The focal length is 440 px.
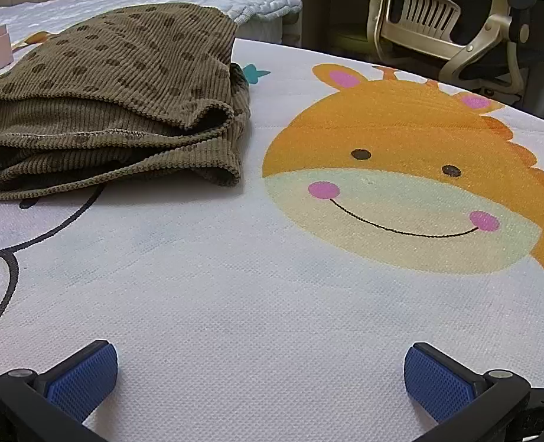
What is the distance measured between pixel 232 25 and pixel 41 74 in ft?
0.568

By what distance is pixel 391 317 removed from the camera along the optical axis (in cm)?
17.9

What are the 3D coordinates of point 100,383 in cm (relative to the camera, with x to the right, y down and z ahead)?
(-5.4, 5.1, 12.5)

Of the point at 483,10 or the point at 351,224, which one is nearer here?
the point at 351,224

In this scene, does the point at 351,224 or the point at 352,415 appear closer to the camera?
the point at 352,415

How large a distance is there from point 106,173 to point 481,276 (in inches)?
8.54

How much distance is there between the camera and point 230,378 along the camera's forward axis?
15.4cm

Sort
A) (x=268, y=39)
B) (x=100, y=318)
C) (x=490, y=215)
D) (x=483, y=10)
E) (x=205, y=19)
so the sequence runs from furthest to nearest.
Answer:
1. (x=268, y=39)
2. (x=483, y=10)
3. (x=205, y=19)
4. (x=490, y=215)
5. (x=100, y=318)

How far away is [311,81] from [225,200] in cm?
19.2

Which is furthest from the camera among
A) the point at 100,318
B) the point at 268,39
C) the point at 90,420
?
the point at 268,39

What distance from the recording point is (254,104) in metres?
0.353

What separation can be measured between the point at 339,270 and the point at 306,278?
1.7 centimetres

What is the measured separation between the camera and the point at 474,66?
1.004m

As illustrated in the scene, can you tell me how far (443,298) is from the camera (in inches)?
7.37

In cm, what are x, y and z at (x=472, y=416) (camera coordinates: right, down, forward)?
(3.7, 3.5, 7.0)

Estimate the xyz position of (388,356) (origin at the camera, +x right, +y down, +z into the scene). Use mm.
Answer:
(46, 52, 162)

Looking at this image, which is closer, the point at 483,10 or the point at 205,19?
the point at 205,19

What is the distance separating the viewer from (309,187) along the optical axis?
0.848 ft

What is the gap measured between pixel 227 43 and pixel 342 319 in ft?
0.845

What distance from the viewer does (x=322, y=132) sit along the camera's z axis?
1.033ft

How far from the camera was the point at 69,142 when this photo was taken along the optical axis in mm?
241

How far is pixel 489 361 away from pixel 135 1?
1228mm

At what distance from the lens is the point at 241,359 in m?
0.160
